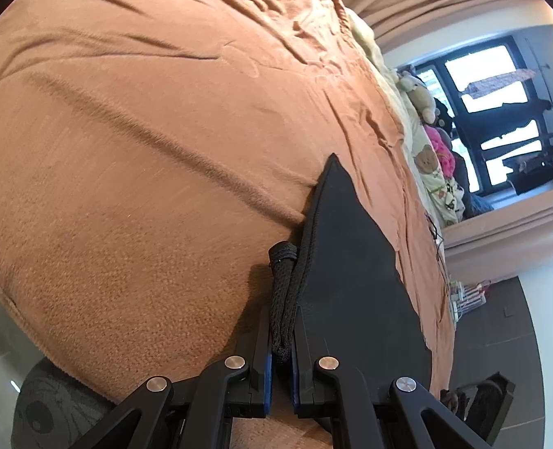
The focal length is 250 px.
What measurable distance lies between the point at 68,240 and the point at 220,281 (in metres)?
0.081

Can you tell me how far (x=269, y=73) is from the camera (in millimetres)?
287

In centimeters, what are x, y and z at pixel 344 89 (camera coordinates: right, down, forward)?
(17.0, -34.7, 55.8)

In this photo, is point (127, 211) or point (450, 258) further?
point (450, 258)

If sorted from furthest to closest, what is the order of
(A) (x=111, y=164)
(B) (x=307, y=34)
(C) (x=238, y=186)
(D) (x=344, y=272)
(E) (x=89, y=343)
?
(B) (x=307, y=34) → (D) (x=344, y=272) → (C) (x=238, y=186) → (A) (x=111, y=164) → (E) (x=89, y=343)

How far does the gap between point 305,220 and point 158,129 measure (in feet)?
0.433

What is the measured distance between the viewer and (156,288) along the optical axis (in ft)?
0.330

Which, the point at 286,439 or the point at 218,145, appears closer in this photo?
the point at 286,439

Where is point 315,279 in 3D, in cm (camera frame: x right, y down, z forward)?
(2.8, 3.9, 17.4)

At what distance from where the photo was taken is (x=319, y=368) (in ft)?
0.224

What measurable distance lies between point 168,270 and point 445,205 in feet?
6.535

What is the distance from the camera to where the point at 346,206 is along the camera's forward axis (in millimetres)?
255

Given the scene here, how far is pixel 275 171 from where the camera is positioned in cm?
21.1

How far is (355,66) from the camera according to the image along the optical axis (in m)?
0.766

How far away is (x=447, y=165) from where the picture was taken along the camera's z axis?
151.8 centimetres

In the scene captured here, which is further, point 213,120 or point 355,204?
point 355,204

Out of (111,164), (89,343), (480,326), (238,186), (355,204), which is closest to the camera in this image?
(89,343)

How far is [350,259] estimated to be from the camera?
210 millimetres

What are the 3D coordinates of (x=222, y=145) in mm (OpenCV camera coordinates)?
(-38, -57, 170)

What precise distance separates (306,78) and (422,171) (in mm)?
1512

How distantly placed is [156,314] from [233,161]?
116 millimetres

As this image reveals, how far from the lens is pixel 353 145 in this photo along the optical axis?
1.487 ft

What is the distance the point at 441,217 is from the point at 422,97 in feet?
3.007
